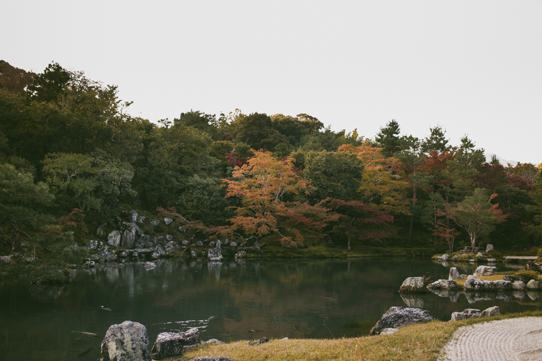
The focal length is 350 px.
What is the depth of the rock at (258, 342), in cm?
671.5
